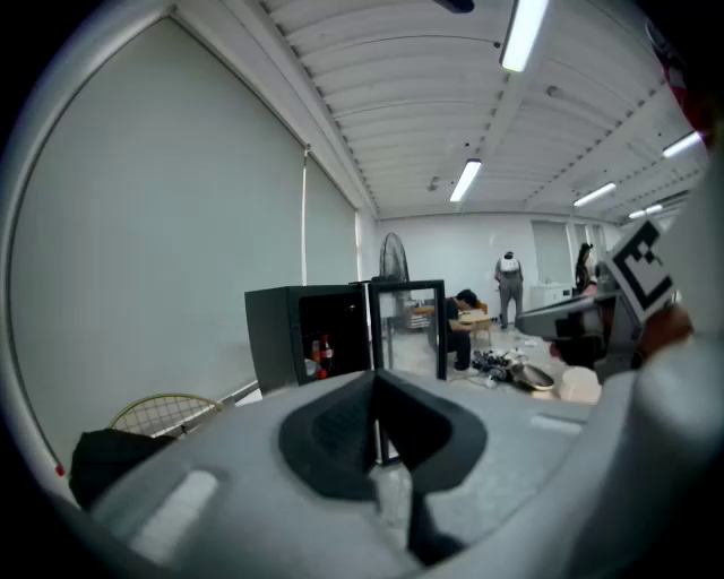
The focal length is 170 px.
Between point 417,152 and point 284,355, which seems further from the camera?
point 417,152

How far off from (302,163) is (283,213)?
26.80 inches

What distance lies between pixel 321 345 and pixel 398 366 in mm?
388

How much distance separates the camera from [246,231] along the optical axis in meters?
0.89

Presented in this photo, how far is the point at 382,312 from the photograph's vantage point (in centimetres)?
74.9

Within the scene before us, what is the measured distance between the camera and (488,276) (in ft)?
10.75

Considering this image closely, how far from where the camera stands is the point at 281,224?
3.934ft

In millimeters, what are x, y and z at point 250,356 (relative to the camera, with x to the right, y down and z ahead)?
(-725, 438, 880)

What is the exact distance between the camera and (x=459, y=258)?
3.42 m

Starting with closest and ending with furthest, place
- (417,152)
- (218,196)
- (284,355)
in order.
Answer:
1. (284,355)
2. (218,196)
3. (417,152)

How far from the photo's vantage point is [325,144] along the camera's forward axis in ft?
4.99

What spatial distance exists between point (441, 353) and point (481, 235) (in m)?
3.62

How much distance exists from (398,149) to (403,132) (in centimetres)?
29.4

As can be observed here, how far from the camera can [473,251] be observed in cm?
335.7

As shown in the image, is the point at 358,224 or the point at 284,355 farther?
the point at 358,224

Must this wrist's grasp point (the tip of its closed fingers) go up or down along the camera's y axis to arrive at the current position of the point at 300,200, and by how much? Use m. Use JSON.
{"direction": "up", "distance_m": 0.848}

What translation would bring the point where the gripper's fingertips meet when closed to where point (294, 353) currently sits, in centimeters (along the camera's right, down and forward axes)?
(-21.9, 14.1, 33.5)

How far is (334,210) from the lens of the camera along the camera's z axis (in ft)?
7.18

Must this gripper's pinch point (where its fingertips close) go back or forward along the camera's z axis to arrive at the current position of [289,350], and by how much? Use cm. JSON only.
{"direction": "forward", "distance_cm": 33.8}

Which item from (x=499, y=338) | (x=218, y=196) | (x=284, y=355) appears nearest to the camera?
(x=284, y=355)

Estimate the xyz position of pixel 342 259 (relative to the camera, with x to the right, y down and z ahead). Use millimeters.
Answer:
(-381, -374, 2410)

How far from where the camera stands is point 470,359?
1631 millimetres

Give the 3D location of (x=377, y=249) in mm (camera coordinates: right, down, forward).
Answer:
(189, -810, 3758)

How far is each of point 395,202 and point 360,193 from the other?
3.390 feet

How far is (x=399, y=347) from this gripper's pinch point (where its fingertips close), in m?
0.73

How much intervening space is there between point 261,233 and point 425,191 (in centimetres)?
305.5
